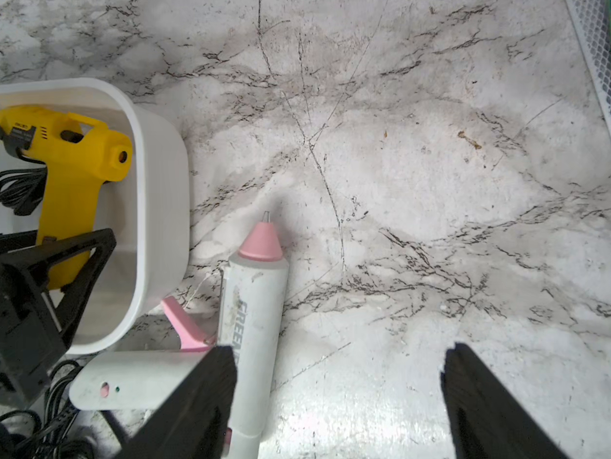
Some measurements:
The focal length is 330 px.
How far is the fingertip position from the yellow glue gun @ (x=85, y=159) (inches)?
9.5
